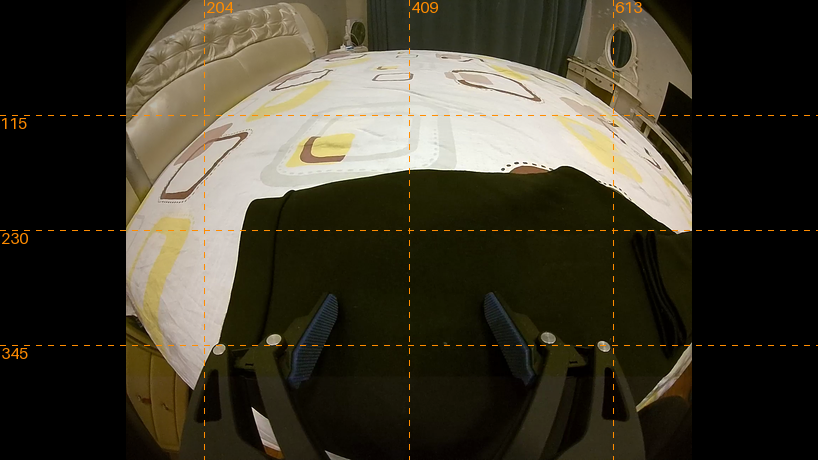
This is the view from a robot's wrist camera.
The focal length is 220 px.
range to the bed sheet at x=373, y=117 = 290 mm.
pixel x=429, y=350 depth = 94 mm.
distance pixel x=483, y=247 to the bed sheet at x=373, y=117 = 269 mm.
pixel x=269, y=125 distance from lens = 323 mm.
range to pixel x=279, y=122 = 326 mm.
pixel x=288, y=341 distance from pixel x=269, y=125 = 436 mm.
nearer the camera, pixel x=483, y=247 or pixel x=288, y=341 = Pixel x=288, y=341.
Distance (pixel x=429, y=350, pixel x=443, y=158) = 187 mm.
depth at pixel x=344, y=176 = 207 mm.
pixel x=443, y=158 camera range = 218 mm.
